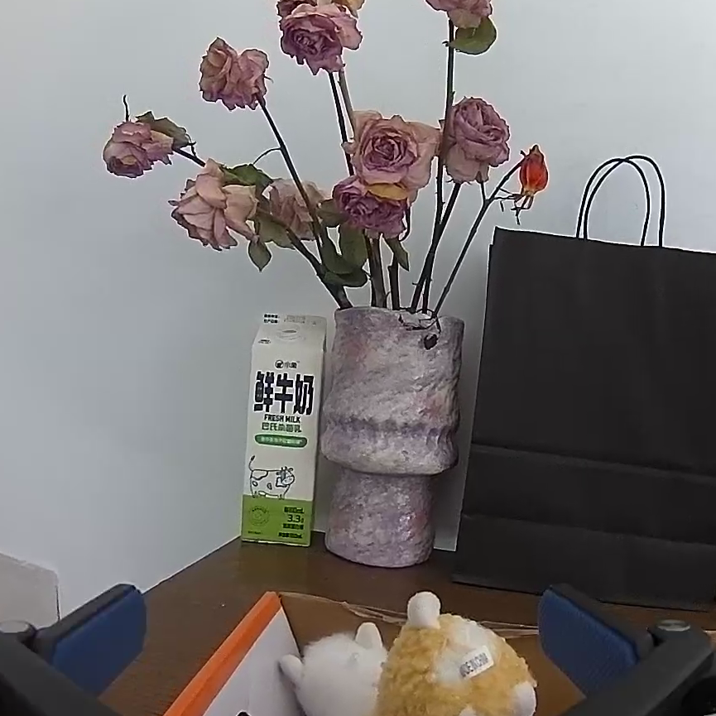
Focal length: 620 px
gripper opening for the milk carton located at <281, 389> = 7 centimeters
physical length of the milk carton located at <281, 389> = 23 centimeters
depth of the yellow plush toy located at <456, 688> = 20 centimeters
